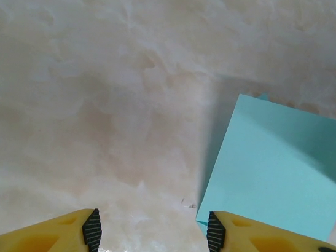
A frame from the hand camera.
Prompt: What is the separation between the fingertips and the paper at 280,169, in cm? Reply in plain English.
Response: The paper at 280,169 sits 11.0cm from the gripper's fingertips.

